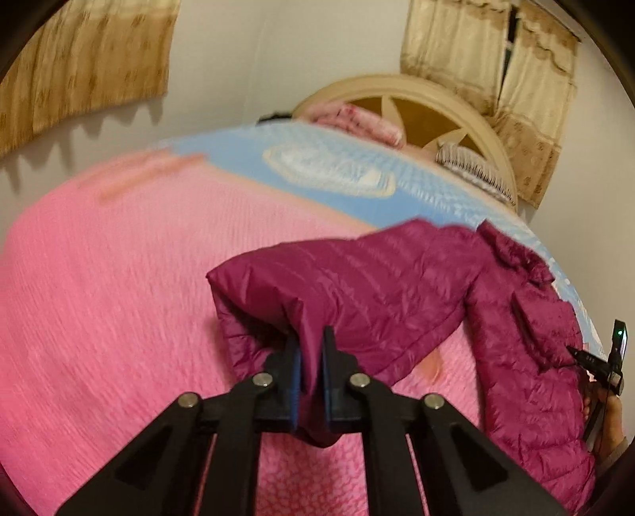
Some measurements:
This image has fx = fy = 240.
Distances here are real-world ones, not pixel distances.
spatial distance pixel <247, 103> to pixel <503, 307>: 228.2 centimetres.
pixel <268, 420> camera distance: 6.1 centimetres.
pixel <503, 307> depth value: 21.8 centimetres.
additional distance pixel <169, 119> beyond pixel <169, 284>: 94.4 centimetres.
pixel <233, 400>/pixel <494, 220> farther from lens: Pixel <494, 220>.
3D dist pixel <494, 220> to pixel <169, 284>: 94.8 centimetres.
